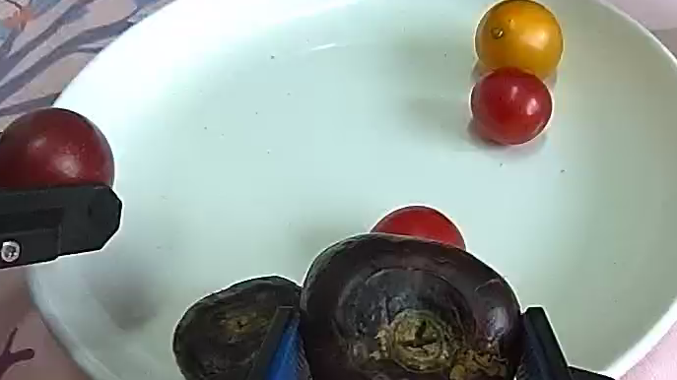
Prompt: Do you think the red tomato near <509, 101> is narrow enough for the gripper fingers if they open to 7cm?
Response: Yep.

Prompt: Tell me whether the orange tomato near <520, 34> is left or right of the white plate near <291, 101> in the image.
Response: Right.

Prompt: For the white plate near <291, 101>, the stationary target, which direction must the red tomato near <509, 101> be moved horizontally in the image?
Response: Left.

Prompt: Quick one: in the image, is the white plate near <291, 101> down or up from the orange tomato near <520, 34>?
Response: Down.

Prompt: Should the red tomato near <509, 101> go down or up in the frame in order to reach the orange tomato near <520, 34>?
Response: Up.

